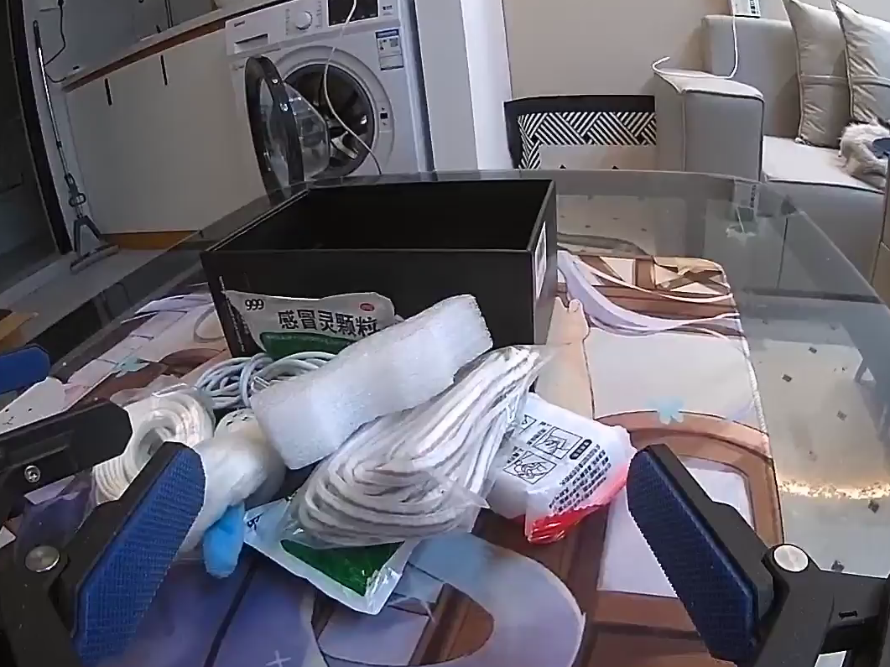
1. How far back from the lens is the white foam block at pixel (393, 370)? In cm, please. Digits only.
17.0
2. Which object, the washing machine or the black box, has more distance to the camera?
washing machine
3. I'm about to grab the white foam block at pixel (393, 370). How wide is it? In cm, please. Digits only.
2.7
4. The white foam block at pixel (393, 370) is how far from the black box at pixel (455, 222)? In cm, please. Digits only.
17.7
